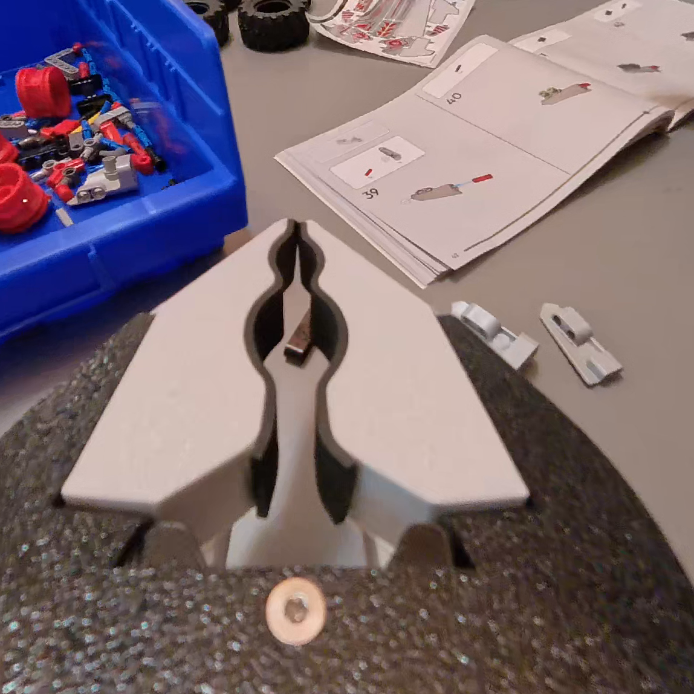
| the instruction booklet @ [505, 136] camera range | 27.6 cm |
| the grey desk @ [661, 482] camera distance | 18.3 cm |
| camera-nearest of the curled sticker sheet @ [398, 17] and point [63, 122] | point [63, 122] |
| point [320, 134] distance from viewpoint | 28.6 cm |
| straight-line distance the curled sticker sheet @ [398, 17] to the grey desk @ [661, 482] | 37.6 cm |
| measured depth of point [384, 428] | 7.8 cm |
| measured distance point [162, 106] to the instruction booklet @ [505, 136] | 19.0 cm |
